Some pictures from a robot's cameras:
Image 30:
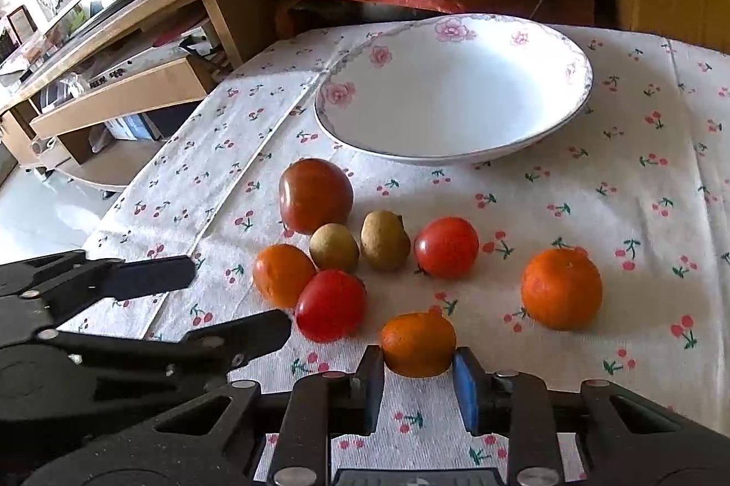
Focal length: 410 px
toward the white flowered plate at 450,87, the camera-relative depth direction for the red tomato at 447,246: farther
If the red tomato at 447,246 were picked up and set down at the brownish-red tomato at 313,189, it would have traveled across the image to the left.
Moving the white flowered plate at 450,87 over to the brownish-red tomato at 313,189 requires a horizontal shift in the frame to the left.
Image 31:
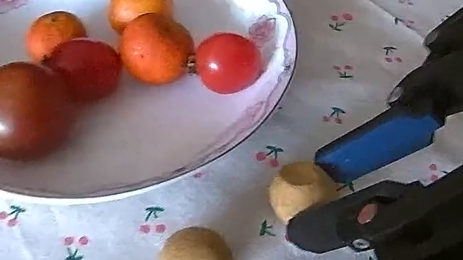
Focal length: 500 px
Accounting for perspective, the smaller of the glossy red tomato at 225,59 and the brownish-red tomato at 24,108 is the glossy red tomato.
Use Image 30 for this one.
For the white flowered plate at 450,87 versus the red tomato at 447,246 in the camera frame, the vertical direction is up.
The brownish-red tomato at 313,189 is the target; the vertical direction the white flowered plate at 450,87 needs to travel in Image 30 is down.
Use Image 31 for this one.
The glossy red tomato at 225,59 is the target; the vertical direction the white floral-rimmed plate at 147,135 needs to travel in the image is up.
